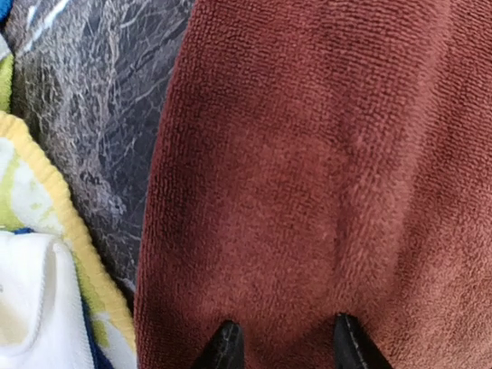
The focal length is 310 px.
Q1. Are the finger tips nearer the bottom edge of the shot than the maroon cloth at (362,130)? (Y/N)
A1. Y

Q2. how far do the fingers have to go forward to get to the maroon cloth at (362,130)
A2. About 1.0 centimetres

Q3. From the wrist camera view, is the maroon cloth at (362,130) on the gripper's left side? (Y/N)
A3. N

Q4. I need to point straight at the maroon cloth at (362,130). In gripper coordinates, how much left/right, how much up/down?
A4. Right: 1.8 centimetres / up: 6.5 centimetres

